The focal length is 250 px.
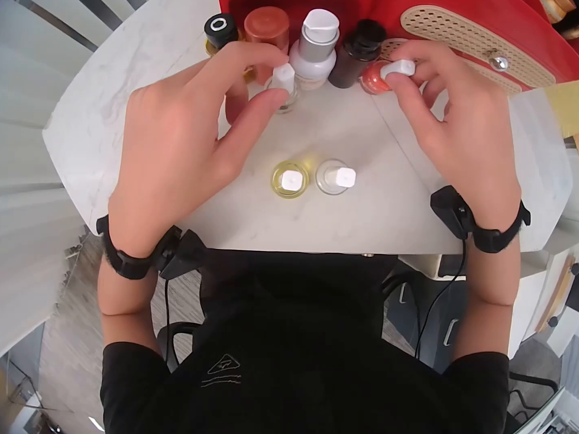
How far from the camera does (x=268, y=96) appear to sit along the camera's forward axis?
0.151 metres

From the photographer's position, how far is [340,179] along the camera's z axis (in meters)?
0.168

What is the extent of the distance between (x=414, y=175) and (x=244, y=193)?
18.3 centimetres

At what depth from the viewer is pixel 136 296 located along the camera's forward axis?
0.247 m

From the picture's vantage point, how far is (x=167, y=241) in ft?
0.681

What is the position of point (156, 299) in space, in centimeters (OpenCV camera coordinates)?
(-69.4, 42.0, 110.0)

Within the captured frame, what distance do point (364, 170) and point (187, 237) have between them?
0.609 feet

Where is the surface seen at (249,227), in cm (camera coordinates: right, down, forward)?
(-4.1, 1.0, 25.1)

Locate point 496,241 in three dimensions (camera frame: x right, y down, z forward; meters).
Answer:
(0.188, 0.022, 0.169)

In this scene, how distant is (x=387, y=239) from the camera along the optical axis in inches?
10.05

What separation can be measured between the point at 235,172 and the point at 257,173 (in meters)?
0.088

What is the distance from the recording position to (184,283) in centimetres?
105.5

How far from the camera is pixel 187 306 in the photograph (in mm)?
1043

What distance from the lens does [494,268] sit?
0.705ft

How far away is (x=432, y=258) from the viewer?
45.4 cm
